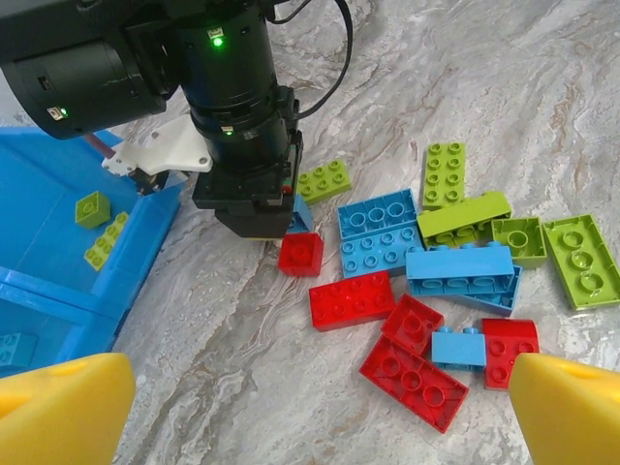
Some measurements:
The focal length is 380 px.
In this picture, the light blue brick near <455, 351> is left of the gripper or right? Use a full sentence. The side of the gripper that the light blue brick near <455, 351> is on is the right.
Would you say the blue divided plastic bin near <56, 300> is left or right of the gripper? Use a full sentence. In this image, the blue divided plastic bin near <56, 300> sits on the gripper's left.
The lime green brick near <586, 266>, left of the hand or right of it? Use a full sentence. The lime green brick near <586, 266> lies to the gripper's right.
Give the along-axis distance from the fingertip plane to the blue divided plastic bin near <56, 300>. Use a full sentence. Only counting the approach direction, the blue divided plastic bin near <56, 300> is forward of the fingertip plane by 182 mm.
